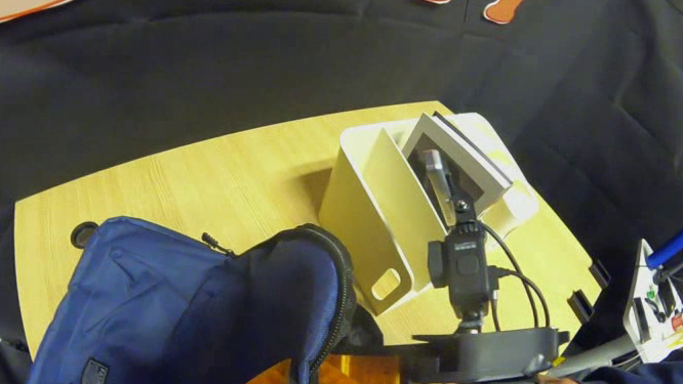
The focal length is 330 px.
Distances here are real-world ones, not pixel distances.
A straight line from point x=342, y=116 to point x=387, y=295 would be 526 mm long.
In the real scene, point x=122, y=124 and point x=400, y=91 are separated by 685 mm, point to point.
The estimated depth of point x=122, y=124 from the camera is 459 mm.
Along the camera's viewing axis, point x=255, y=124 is 685 mm out.
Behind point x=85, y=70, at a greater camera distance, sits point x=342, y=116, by 499 mm.
